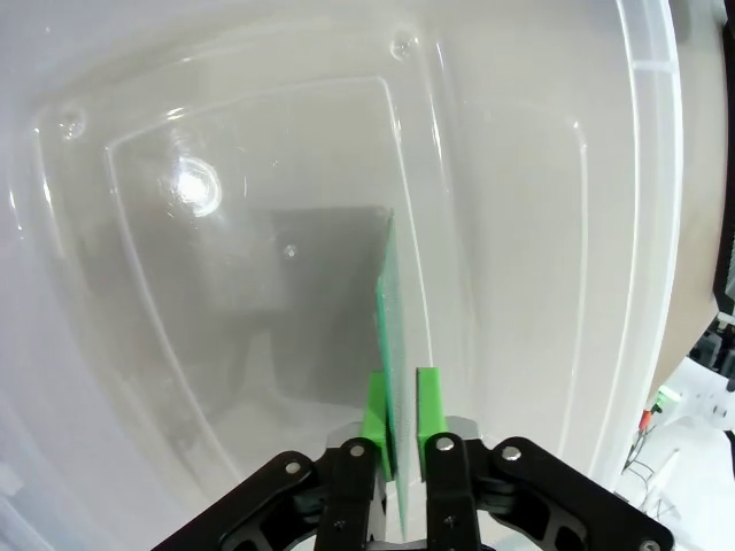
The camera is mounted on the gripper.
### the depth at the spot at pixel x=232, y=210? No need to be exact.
15 cm

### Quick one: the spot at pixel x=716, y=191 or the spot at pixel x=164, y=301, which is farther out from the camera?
the spot at pixel x=716, y=191

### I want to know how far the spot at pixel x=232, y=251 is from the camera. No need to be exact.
15 cm

